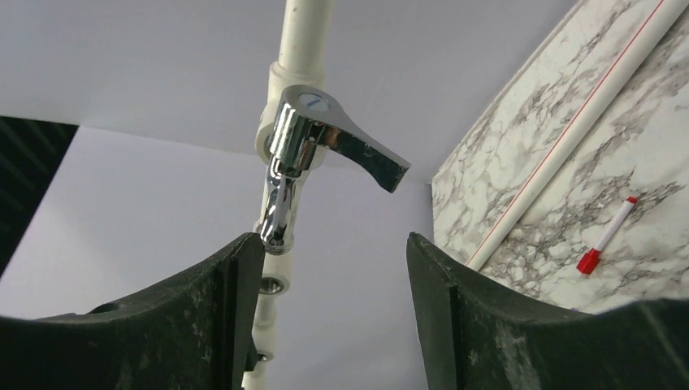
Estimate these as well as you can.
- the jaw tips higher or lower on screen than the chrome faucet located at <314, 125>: lower
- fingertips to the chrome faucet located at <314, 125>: 5cm
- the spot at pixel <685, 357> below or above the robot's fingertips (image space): below
